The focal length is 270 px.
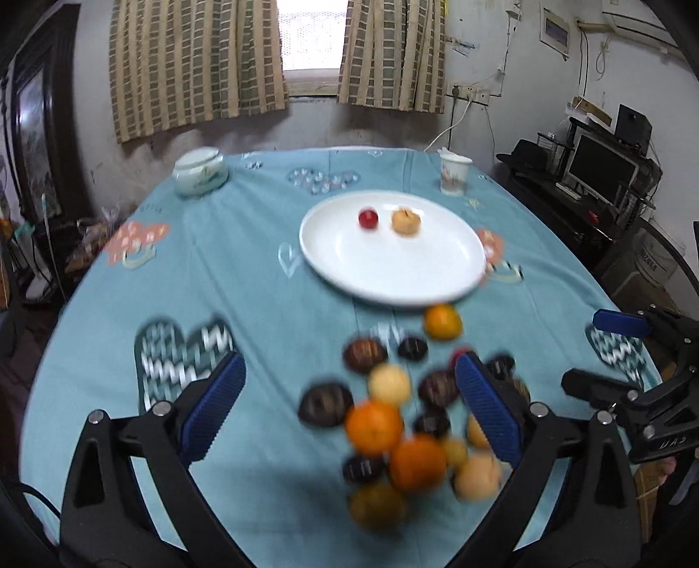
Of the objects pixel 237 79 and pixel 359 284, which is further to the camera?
pixel 237 79

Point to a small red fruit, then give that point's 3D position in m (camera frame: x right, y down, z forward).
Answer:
[368, 219], at (0.029, -0.086, 0.393)

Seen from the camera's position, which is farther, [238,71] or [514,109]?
[514,109]

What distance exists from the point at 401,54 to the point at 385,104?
232mm

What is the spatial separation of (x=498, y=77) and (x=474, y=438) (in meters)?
1.517

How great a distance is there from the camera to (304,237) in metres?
0.339

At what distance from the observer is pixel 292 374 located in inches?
9.24

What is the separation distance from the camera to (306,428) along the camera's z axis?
0.639 ft

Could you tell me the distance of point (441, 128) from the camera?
1109 millimetres

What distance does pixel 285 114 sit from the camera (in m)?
0.998

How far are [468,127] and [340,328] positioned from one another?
4.298ft

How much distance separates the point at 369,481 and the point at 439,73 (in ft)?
4.121

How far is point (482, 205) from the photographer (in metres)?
0.491

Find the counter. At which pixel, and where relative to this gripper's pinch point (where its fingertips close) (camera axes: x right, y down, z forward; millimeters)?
(245, 280), offset (-131, -31, 191)

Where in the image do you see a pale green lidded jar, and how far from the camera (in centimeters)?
(200, 177), 47.6 centimeters

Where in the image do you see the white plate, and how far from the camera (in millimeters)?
[393, 271], 341 millimeters

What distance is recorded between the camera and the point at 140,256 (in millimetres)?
342

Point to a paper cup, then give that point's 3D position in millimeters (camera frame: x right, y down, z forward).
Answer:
(455,175), at (219, -211, 499)

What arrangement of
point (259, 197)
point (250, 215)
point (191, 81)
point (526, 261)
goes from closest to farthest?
point (526, 261)
point (250, 215)
point (259, 197)
point (191, 81)

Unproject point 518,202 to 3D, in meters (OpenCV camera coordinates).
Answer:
(0.390, -0.171, 0.514)

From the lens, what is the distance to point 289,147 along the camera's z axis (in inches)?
43.40

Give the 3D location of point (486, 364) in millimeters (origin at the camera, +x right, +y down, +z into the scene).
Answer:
(133, 84, 225)
